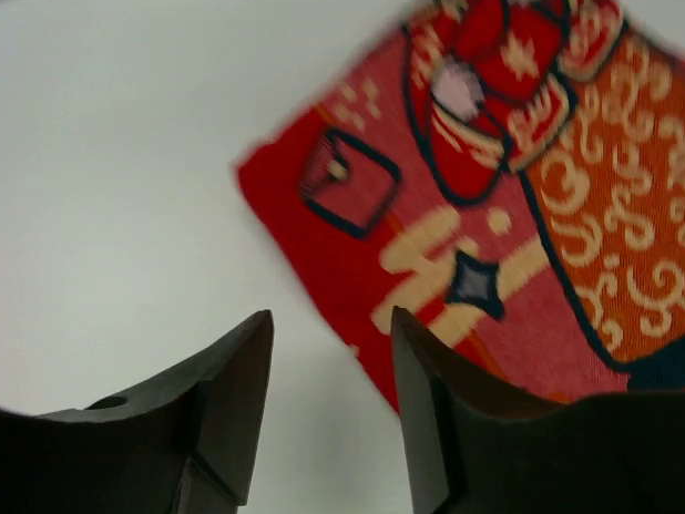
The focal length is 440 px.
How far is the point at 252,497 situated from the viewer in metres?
0.263

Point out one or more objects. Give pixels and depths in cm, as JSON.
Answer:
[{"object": "red patterned cloth pouch", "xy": [489, 248], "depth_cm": 21.2}]

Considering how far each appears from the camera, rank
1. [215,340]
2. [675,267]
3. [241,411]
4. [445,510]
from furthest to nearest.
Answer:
[215,340]
[675,267]
[241,411]
[445,510]

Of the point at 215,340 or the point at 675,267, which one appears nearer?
the point at 675,267

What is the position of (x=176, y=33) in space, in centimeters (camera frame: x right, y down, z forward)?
(-11.2, -15.1, 29.7)

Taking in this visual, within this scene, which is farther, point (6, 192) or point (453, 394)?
point (6, 192)

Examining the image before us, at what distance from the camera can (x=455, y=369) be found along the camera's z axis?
9.2cm

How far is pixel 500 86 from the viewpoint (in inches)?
8.41

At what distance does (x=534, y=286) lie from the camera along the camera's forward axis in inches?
8.23

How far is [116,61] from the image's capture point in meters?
0.301

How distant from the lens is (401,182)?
21.5 centimetres

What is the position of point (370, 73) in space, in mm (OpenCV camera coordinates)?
(14, -91, 219)

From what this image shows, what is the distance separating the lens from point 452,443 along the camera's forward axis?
0.066m

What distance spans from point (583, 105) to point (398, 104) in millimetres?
90

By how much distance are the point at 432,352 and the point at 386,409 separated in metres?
0.168

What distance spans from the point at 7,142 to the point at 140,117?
0.100 m

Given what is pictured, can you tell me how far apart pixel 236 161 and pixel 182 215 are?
0.163ft

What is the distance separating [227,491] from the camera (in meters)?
0.093
